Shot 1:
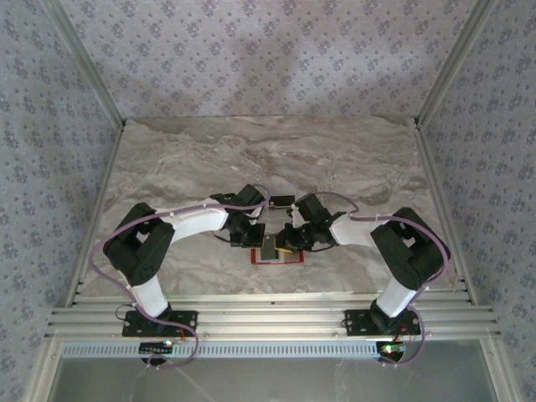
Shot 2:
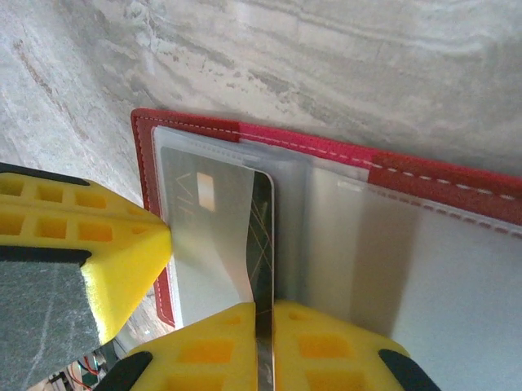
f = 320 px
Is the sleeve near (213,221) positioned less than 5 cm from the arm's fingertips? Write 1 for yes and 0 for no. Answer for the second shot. 1
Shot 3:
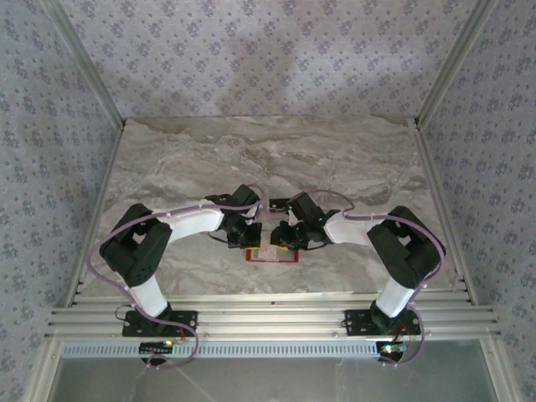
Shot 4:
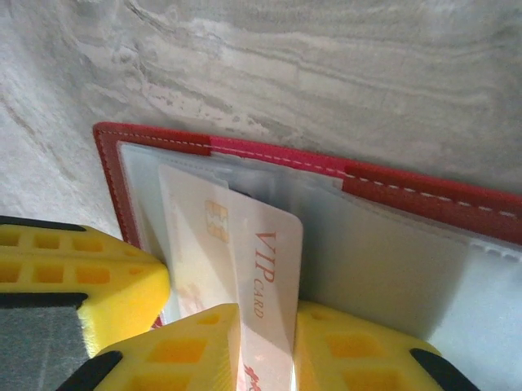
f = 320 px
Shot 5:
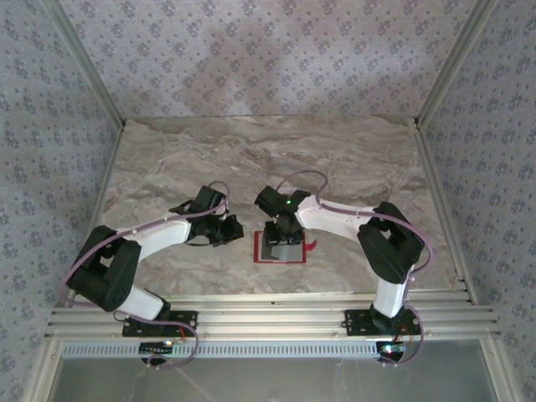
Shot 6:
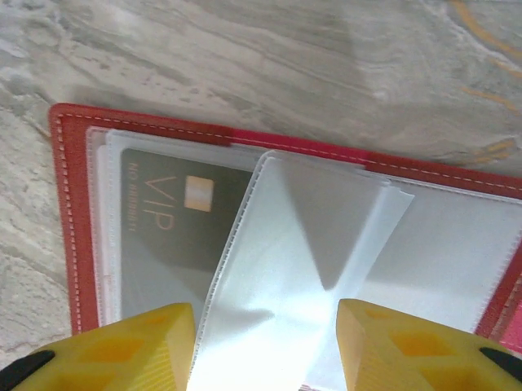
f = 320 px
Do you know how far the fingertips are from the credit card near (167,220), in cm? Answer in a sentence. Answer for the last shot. The distance from the fingertips to the credit card near (167,220) is 4.8 cm.
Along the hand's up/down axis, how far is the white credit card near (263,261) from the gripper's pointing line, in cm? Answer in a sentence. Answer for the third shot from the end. To line the gripper up with the white credit card near (263,261) in its own frame, it must move 2.1 cm up.
